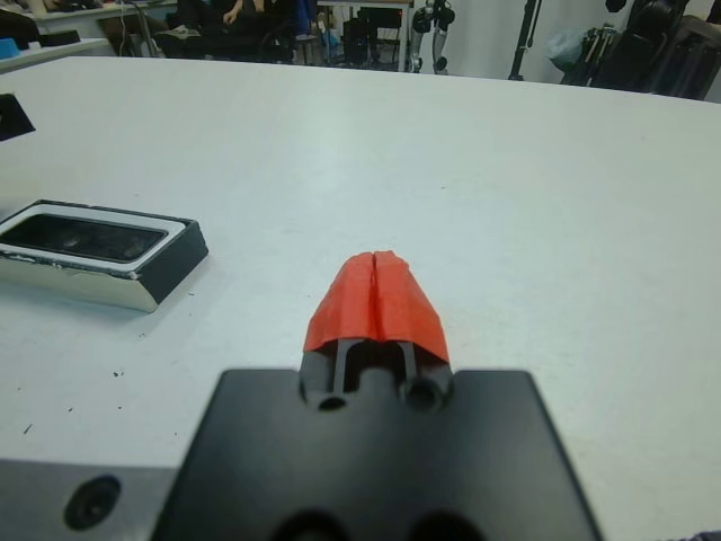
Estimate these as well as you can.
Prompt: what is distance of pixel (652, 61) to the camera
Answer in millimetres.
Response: 1376 mm

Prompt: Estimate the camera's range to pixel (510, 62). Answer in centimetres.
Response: 226.5 cm

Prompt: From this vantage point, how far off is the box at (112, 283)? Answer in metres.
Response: 0.147 m

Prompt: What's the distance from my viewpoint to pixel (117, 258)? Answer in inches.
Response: 5.9 in

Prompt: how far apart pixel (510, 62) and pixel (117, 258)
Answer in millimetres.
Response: 2822 mm

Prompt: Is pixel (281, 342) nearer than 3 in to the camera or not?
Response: no

